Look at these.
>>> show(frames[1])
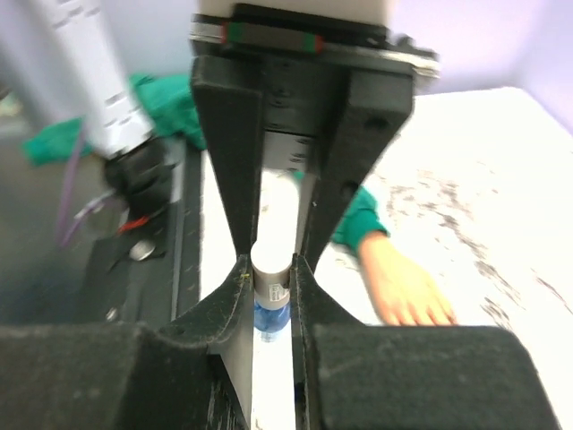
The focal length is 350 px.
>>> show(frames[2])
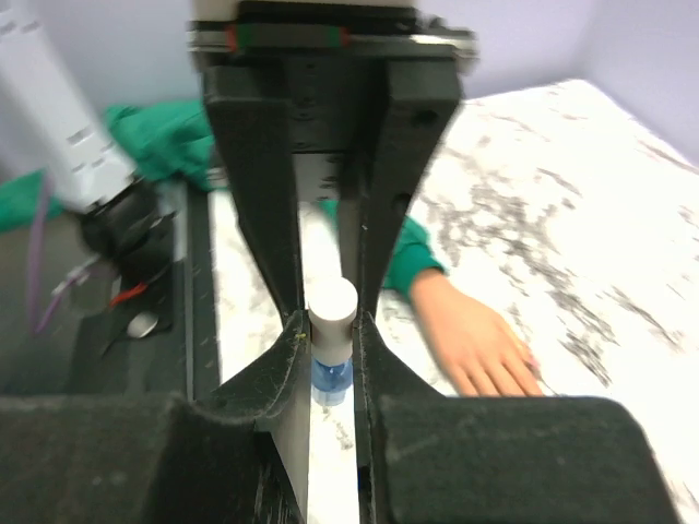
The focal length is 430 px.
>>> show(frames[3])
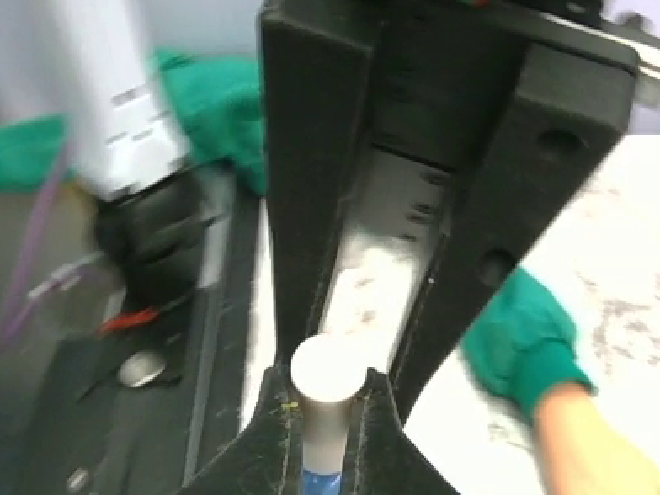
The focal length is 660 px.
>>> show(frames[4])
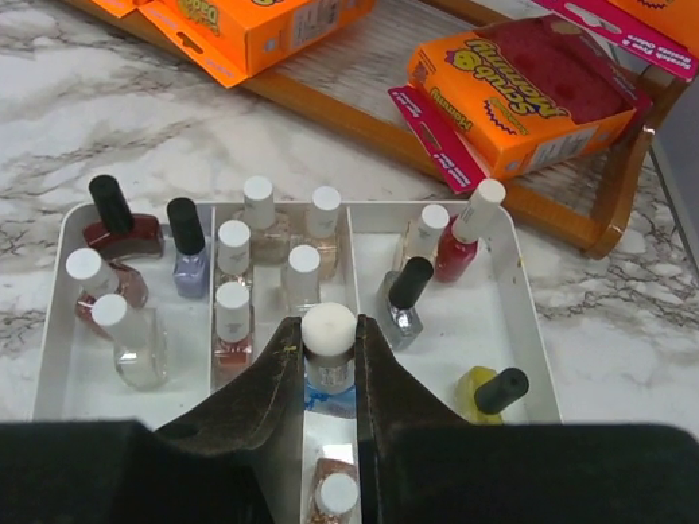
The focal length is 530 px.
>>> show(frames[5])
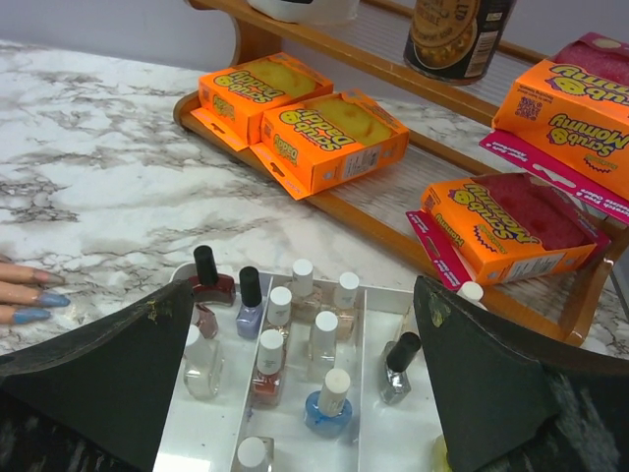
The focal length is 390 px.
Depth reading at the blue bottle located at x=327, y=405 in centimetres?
Depth: 23.4 cm.

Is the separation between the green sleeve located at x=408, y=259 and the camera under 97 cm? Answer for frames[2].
yes

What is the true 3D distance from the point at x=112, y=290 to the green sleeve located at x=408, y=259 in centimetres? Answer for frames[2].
I'd say 37.3 cm.

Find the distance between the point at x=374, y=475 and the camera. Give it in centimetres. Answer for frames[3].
9.1 cm.

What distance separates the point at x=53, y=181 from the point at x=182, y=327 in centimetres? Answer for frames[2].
That's roughly 20.0 cm.

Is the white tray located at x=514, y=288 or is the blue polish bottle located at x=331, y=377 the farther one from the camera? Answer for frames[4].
It's the white tray.

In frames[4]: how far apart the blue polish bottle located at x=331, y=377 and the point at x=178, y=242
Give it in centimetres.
16.1 cm or so.

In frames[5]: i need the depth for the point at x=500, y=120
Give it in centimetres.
26.2 cm from the camera.

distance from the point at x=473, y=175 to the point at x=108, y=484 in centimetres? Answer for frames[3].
Just about 42.8 cm.

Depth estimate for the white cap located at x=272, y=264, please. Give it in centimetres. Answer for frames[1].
The camera is 13.5 cm from the white cap located at x=272, y=264.

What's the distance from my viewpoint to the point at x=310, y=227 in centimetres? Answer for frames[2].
That's 59.1 cm.

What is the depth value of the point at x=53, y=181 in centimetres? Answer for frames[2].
Roughly 40.8 cm from the viewpoint.

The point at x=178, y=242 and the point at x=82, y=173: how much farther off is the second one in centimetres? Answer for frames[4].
The gap is 6.8 cm.

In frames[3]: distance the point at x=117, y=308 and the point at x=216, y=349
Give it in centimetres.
Best guess: 10.3 cm.

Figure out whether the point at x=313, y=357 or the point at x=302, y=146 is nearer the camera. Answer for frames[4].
The point at x=313, y=357 is in front.

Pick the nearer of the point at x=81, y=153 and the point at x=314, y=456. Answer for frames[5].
The point at x=314, y=456 is closer to the camera.

